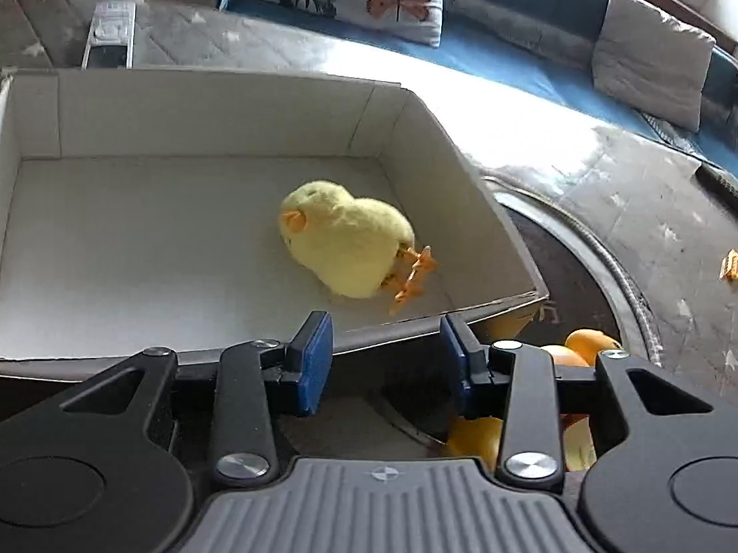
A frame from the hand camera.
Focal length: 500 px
If this photo were rotated 90 degrees counterclockwise, would the remote be below or above the yellow plush chick?
Below.

Sorting by position in the frame with the highest in the image listed first, which of the yellow plush chick or the remote comes first?
The remote.

If the picture were reflected across its vertical centre line, is the remote then to the right or left of the yellow plush chick?
Right.

In a NumPy image array indexed as img[row, col] with row 0 at the top, is the row index of the yellow plush chick smaller than that of the remote?
No.

